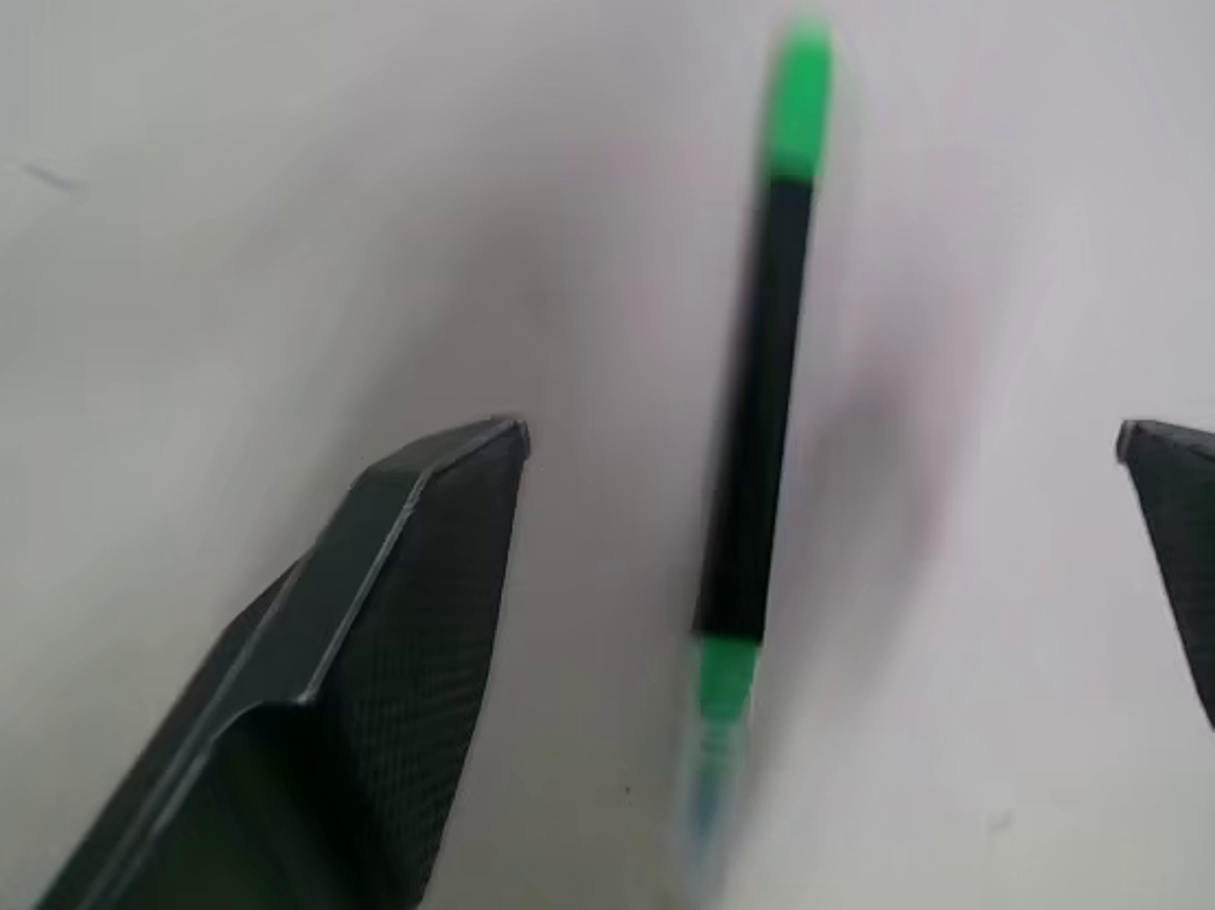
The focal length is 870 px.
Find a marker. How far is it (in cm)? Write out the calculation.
Pixel: (732, 604)
Endpoints: (723, 460), (780, 468)
Size in the image = √((780 - 723)² + (468 - 460)²) = 58 px
Actual size ≈ 1.1 cm
Distance = focal length × actual size / size in the image = 870 × 1.1 / 58 = 16.5 cm
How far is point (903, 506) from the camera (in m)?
0.165
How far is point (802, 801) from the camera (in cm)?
14.6
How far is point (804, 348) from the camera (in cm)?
16.9
